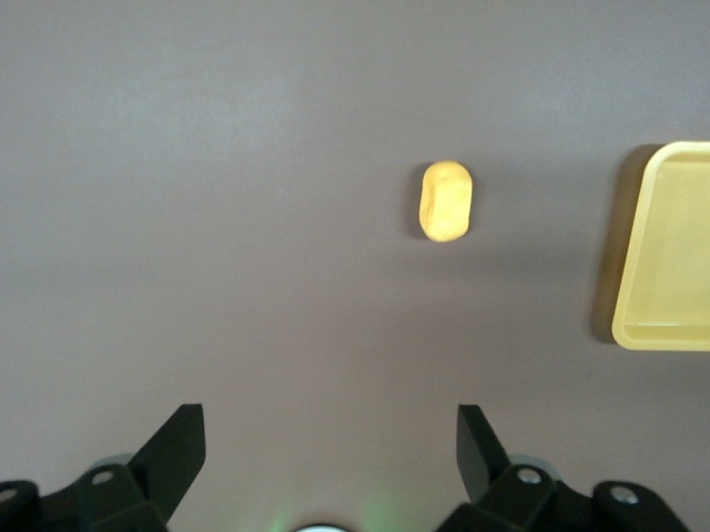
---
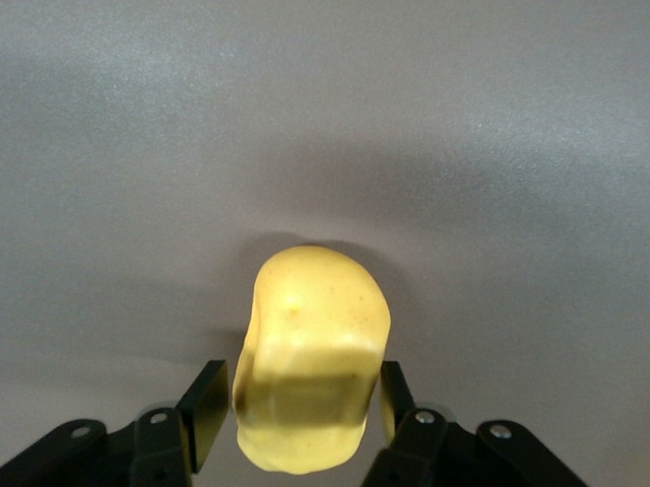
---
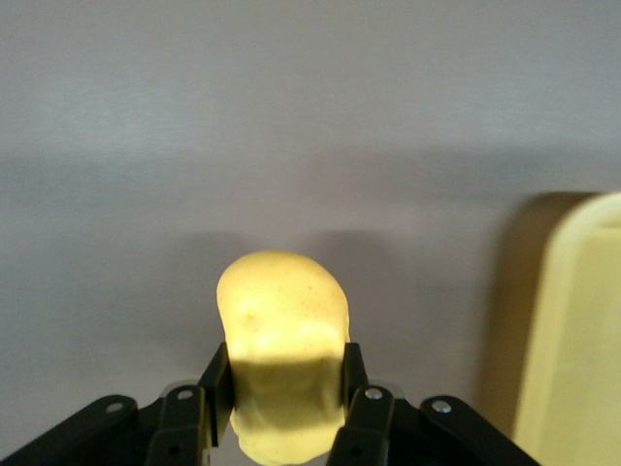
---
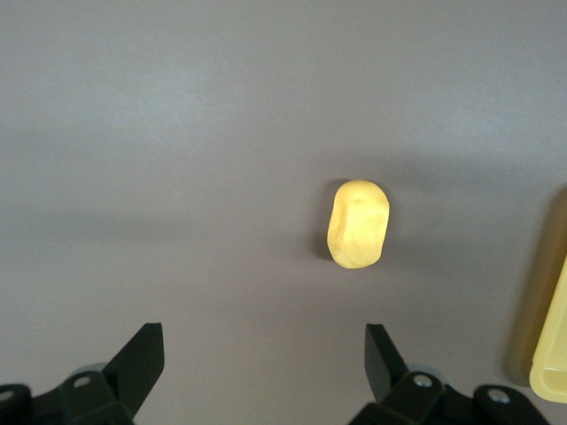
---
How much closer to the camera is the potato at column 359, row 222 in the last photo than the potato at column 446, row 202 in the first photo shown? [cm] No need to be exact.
15 cm.

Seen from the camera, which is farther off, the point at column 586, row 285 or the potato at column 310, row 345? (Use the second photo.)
The point at column 586, row 285.

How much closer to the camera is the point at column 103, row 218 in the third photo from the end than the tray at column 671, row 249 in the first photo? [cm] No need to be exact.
37 cm.

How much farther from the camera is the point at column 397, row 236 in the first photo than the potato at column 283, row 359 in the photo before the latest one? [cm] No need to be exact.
40 cm.

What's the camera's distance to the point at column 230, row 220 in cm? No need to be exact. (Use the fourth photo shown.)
38 cm.

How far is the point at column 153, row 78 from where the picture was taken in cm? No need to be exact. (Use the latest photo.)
35 cm.

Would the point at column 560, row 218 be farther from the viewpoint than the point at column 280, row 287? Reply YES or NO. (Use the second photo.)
YES.

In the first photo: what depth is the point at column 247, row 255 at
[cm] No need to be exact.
55 cm.

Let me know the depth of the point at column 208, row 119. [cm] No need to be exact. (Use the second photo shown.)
15 cm.

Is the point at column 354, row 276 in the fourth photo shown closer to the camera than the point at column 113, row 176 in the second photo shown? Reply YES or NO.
NO.

